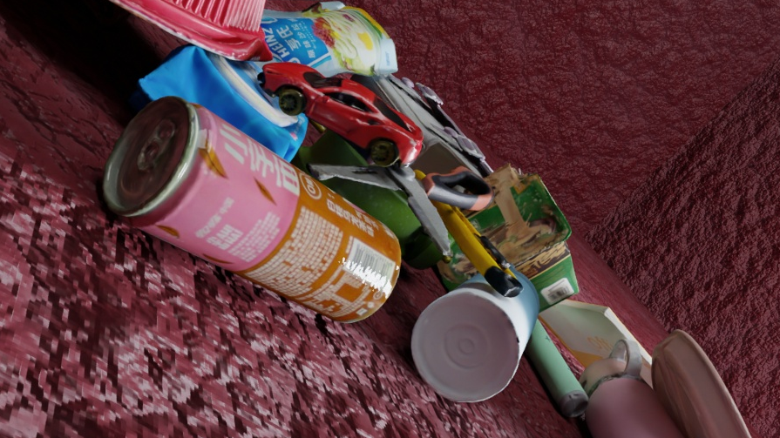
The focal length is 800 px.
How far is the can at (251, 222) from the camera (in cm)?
37.5
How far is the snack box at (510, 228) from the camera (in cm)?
74.0
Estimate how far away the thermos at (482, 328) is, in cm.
56.1
